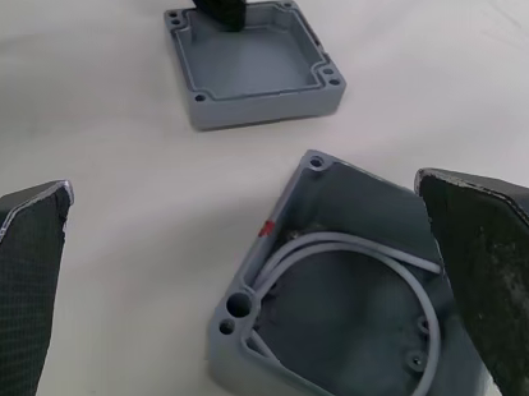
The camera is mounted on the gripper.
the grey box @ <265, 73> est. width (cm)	7.4
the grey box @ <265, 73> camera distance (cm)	25.2
